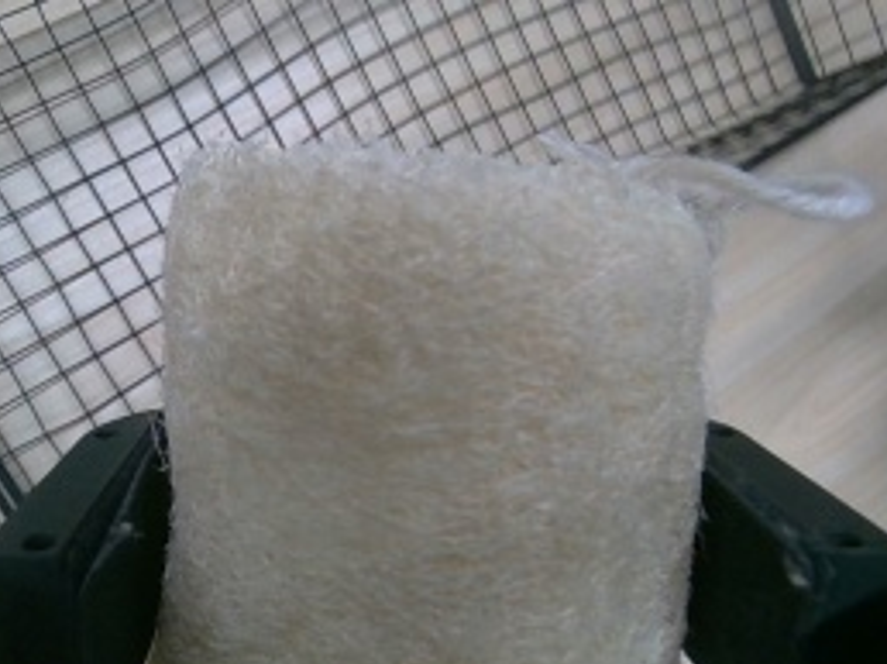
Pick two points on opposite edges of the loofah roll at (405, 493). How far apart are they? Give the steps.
True size ≈ 5.6 cm
Edge pixels: (175, 480), (696, 510)
Size in the image = √((696 − 175)² + (510 − 480)²) = 522 px
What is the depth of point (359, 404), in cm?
7.0
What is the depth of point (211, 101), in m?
0.249
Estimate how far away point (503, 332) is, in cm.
6.9
